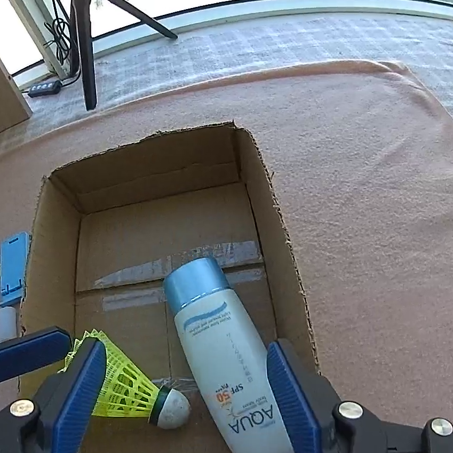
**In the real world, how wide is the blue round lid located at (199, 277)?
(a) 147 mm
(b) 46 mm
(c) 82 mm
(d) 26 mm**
d

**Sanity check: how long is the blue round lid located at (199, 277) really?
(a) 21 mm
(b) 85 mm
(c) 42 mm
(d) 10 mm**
c

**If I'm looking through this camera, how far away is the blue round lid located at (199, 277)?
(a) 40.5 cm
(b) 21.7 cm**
b

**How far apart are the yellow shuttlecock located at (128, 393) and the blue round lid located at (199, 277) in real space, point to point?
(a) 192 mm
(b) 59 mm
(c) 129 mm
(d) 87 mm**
d

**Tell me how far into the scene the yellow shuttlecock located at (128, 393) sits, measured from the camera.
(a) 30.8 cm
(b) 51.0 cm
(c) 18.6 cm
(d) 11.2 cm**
c

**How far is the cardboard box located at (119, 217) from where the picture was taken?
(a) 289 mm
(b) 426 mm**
a

